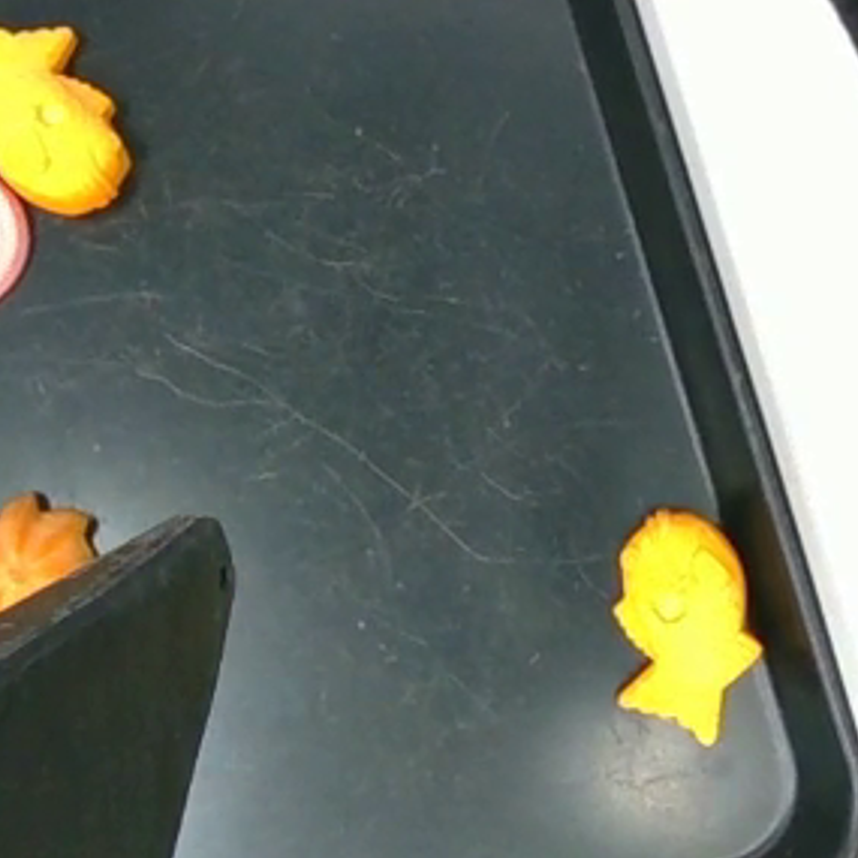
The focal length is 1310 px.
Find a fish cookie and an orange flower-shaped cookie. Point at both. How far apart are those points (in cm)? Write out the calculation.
Fish cookie: at (684, 606), depth: about 35.5 cm
Orange flower-shaped cookie: at (28, 540), depth: about 35.0 cm
Offset across the image: about 17.8 cm
Depth offset = 35.5 - 35.0 = 0.5 cm
Distance = sqrt(offset across the image^2 + depth offset^2) = sqrt(17.8^2 + 0.5^2) = 17.8 cm
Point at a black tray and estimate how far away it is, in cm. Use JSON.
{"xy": [374, 344], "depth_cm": 37.3}
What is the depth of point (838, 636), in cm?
37.4
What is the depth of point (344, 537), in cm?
36.5
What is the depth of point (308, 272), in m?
0.375
